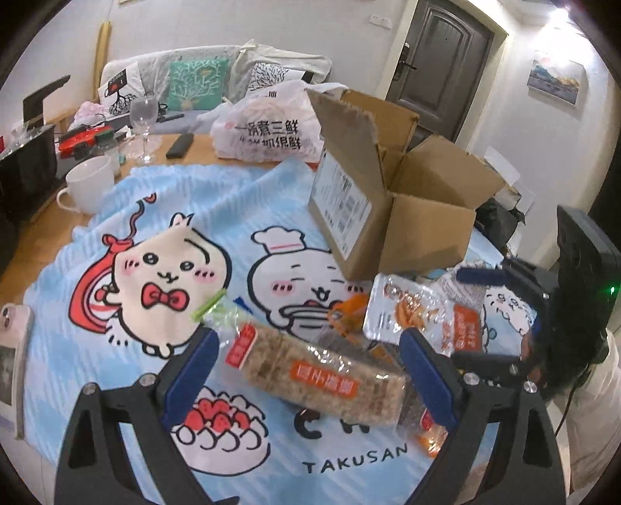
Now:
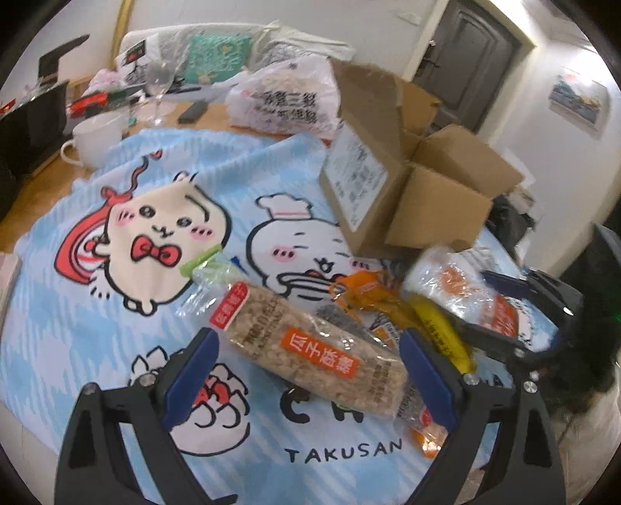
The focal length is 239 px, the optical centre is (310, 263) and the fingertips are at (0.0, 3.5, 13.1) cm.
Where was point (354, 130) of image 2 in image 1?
[336, 160]
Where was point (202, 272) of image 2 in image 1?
[211, 316]
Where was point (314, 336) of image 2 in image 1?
[318, 365]
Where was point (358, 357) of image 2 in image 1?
[358, 379]
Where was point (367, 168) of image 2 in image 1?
[352, 199]
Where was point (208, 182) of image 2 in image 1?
[204, 223]
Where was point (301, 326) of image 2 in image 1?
[305, 358]
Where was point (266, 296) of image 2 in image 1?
[272, 334]
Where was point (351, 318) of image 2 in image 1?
[349, 342]
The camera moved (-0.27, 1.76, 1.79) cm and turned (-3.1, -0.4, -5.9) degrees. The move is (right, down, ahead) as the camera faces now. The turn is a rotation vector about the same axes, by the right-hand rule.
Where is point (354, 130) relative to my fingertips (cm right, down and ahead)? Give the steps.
Match in image 1: (336, 160)
Lens distortion: too large to triangulate
Depth ≈ 22.8 cm
Right of the camera ≈ 4.8 cm
Down from the camera ≈ -14.5 cm
From the fingertips = (right, down, depth) − fingertips = (4.8, -14.5, 22.8) − (0.0, 3.5, 13.1) = (4.8, -18.0, 9.7) cm
Is that point where the fingertips would close? no
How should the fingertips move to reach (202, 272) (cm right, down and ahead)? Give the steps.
Match in image 1: (211, 316)
Lens distortion: too large to triangulate
Depth ≈ 14.7 cm
Right of the camera ≈ -7.2 cm
Down from the camera ≈ 0.6 cm
From the fingertips = (right, down, depth) − fingertips = (-7.2, 0.6, 14.7) − (0.0, 3.5, 13.1) = (-7.2, -2.9, 1.6) cm
Is that point where the fingertips would close? no
